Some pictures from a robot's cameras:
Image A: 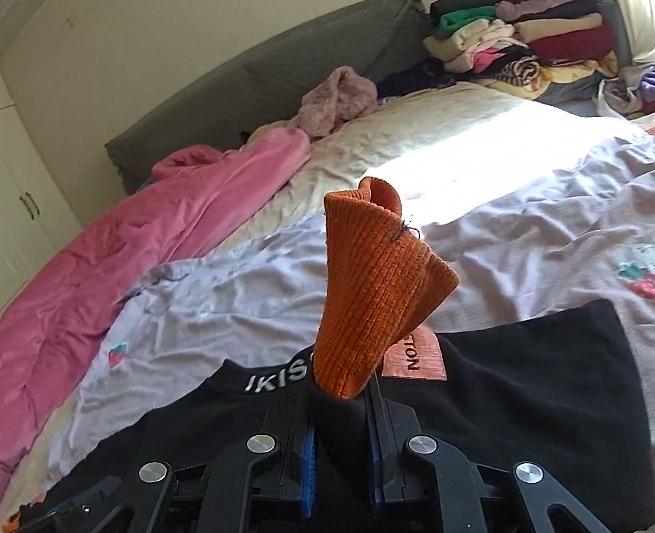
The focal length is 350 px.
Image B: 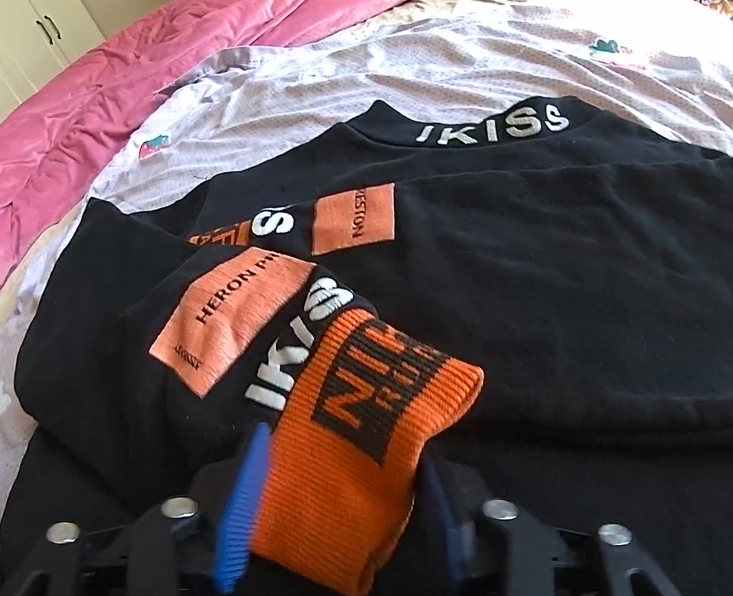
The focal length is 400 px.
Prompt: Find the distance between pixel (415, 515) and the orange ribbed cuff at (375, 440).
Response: 1.1 inches

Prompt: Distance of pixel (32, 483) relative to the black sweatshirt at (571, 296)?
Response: 10.2 inches

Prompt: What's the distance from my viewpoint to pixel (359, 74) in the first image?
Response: 67.3 inches

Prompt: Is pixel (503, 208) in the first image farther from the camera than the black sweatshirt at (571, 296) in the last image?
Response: yes

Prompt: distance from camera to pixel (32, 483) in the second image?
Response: 5.2 inches

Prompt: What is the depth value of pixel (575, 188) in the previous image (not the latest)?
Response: 14.2 inches

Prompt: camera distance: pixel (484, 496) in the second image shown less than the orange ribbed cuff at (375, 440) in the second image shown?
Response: yes

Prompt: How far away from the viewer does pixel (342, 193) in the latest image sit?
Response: 8.1 inches

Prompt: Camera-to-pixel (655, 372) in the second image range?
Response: 4.3 inches

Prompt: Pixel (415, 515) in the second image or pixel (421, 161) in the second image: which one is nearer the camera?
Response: pixel (415, 515) in the second image

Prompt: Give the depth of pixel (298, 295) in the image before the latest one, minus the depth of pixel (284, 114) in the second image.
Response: 4.5 inches

